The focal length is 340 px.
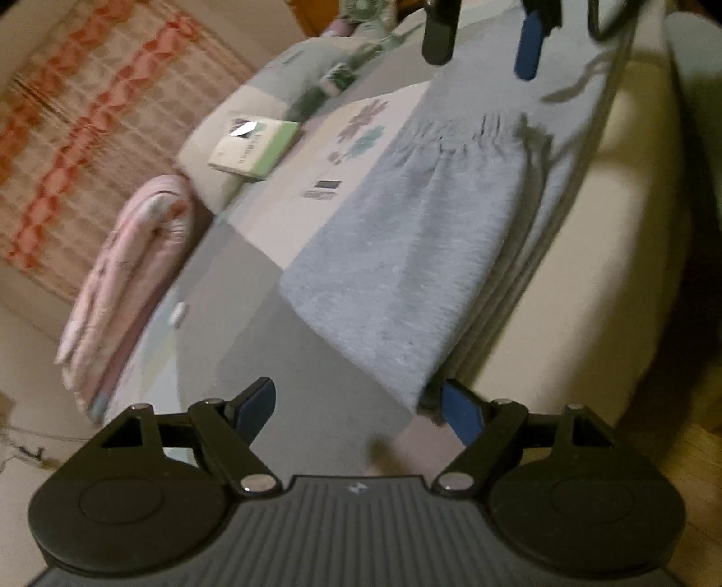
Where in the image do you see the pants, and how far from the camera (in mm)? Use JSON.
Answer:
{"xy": [406, 253], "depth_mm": 211}

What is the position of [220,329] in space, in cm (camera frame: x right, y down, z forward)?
(-18.0, 3.3, 41.7)

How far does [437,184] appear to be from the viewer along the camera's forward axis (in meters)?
0.217

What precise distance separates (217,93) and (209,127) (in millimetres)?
1694

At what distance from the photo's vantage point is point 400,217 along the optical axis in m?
0.239

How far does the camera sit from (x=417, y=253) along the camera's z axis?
0.202m

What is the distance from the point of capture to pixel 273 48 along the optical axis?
79.89 inches

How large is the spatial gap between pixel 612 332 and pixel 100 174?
273.5 centimetres

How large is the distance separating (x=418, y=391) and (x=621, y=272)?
0.119m

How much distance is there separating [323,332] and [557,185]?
181 millimetres

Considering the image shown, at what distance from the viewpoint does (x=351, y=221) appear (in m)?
0.269

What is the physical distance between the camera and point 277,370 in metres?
0.273

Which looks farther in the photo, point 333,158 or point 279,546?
point 333,158

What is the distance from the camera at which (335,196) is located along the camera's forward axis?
1.272 feet

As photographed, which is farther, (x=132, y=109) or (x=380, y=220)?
(x=132, y=109)

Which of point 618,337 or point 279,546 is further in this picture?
point 618,337

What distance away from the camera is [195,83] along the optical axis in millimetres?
1884

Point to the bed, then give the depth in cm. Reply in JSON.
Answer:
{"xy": [252, 361], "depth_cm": 31.1}

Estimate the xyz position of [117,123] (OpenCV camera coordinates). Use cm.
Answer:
(-173.8, -130.8, 169.6)
